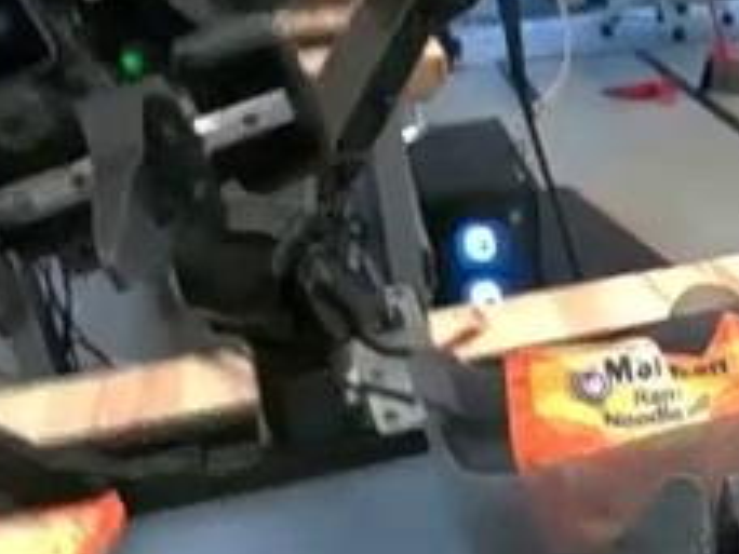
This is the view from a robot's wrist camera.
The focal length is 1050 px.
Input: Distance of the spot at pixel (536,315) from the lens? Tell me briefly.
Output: 30.7 inches.
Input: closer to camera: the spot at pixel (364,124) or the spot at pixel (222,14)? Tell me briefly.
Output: Looks like the spot at pixel (222,14).
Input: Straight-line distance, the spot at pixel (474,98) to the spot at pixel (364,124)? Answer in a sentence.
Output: It comes to 138.2 inches.
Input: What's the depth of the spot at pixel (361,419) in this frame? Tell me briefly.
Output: 24.8 inches.
